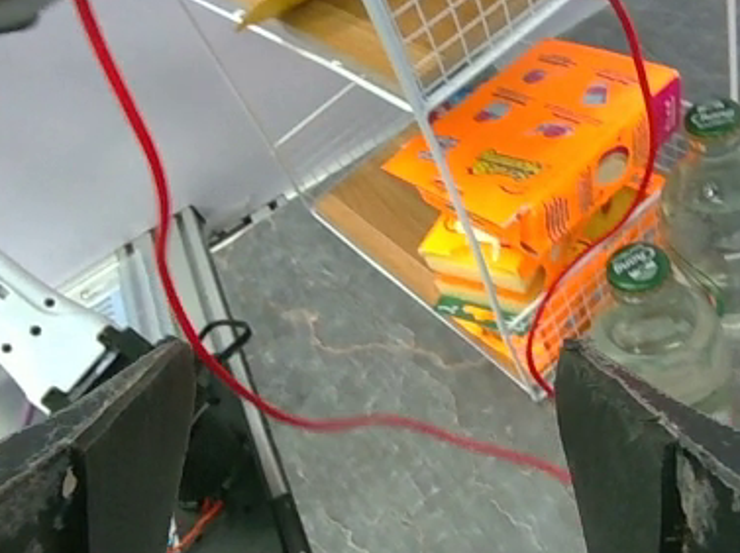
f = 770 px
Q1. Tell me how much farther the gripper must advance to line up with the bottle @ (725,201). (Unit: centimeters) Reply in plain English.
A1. The approach-axis offset between the TCP and the bottle @ (725,201) is 18.5 centimeters.

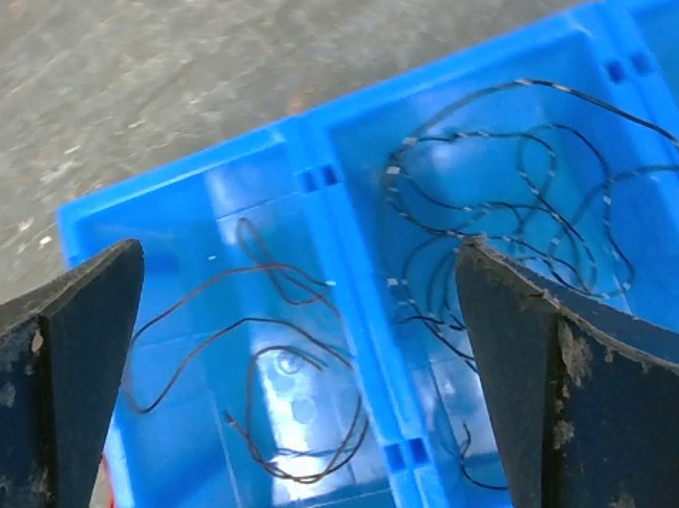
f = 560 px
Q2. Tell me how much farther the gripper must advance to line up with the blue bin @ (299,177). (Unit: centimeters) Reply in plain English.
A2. The approach-axis offset between the TCP and the blue bin @ (299,177) is 10.3 centimeters.

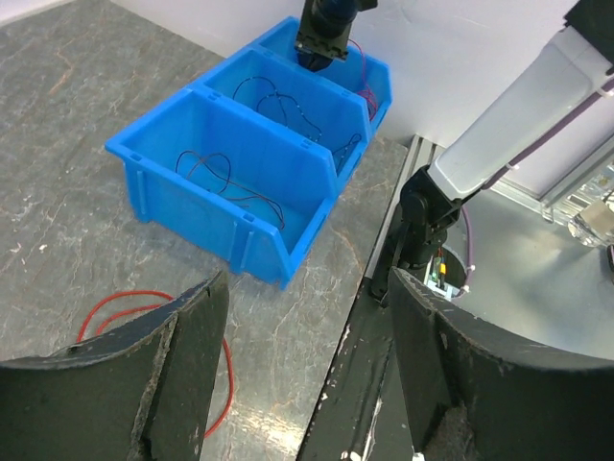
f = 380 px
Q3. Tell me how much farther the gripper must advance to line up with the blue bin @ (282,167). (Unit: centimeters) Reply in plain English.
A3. The approach-axis offset between the TCP and the blue bin @ (282,167) is 30.9 centimeters.

